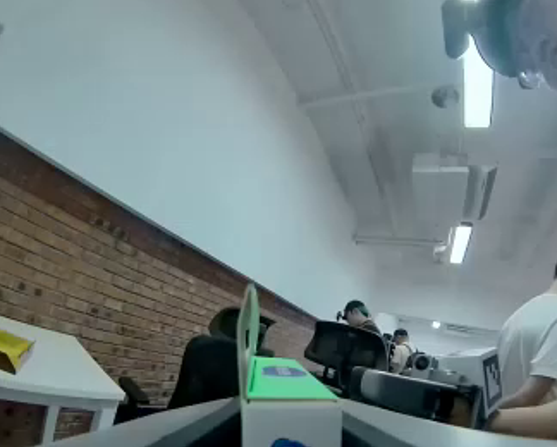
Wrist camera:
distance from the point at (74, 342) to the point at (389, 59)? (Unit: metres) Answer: approx. 2.779 metres
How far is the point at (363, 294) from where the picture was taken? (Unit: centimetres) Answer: approx. 446.2 centimetres
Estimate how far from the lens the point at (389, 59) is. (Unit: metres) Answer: approx. 1.922 metres
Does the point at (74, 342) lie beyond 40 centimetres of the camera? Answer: yes
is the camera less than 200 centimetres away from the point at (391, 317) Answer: no
